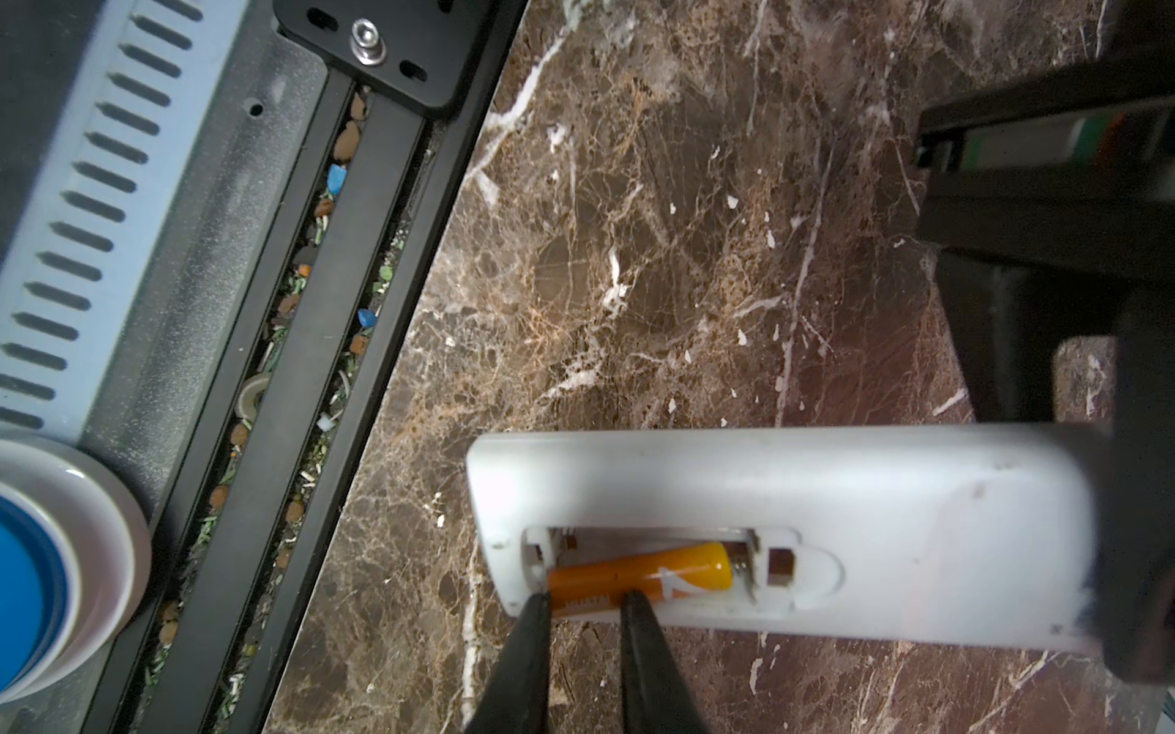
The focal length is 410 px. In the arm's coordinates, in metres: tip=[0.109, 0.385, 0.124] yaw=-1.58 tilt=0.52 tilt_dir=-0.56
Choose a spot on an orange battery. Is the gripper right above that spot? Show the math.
Orange battery: pixel (683, 572)
Going straight down, the gripper lands at: (578, 615)
Error right in the image ≈ 0.021 m
Error up in the image ≈ 0.011 m
Image right, in the arm's axes = (cos(yaw), sin(yaw)) = (cos(-1.58), sin(-1.58)) = (-0.009, -1.000)
Image up, in the arm's axes = (-sin(yaw), cos(yaw)) = (1.000, -0.009)
Move = error right × image right + error up × image up = 0.021 × (-0.009, -1.000) + 0.011 × (1.000, -0.009) = (0.011, -0.021) m
Goal = tip + move = (0.109, 0.385) + (0.011, -0.021) = (0.120, 0.364) m
Length of the move = √(0.011² + (-0.021)²) = 0.024 m
Lined up (within 0.02 m)? 0.024 ≥ 0.02, so no
